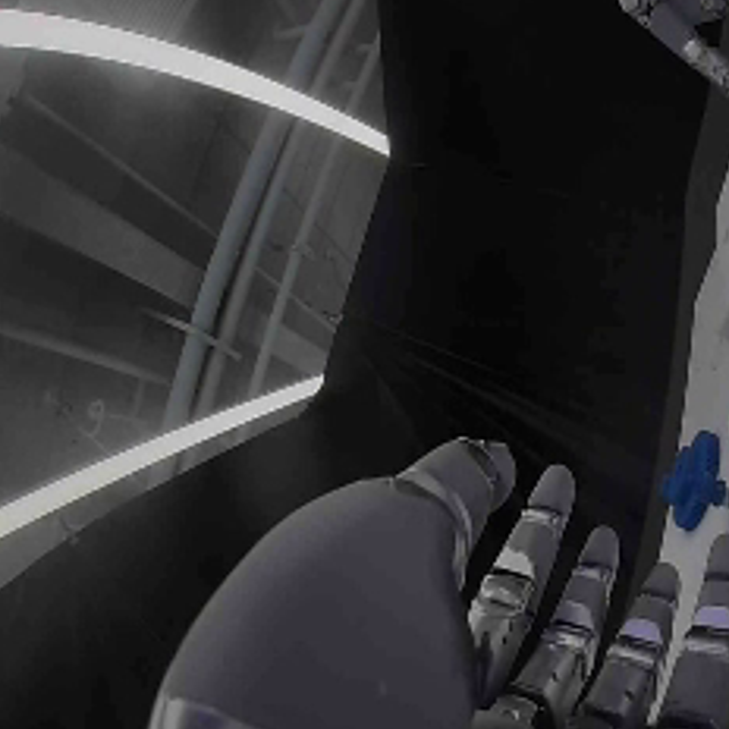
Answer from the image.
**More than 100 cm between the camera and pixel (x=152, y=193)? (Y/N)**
Y

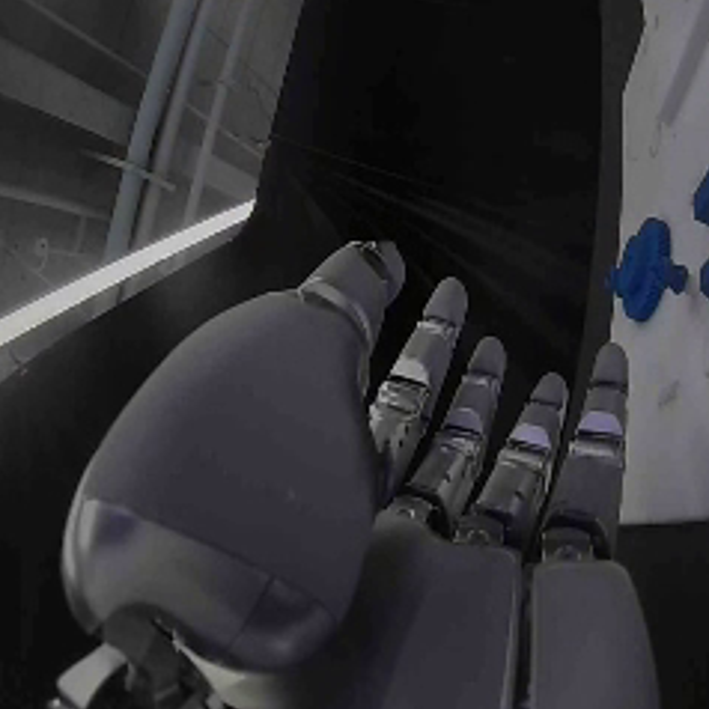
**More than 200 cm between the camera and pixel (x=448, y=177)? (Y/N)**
N

